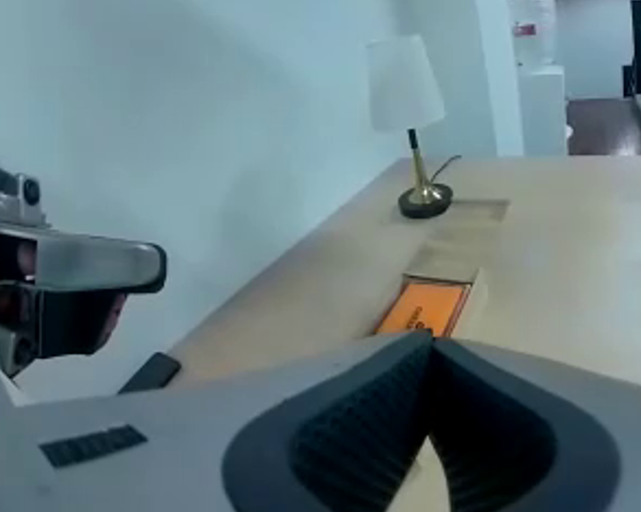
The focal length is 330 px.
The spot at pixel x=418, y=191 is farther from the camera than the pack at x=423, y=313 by 0.32 metres.
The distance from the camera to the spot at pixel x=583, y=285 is 0.38 metres.
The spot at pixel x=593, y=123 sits 2.32 metres from the camera.
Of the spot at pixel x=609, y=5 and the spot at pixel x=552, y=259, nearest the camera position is the spot at pixel x=552, y=259.
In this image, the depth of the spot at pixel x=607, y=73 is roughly 3.05 metres.
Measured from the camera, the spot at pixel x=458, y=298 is 0.38 metres away.
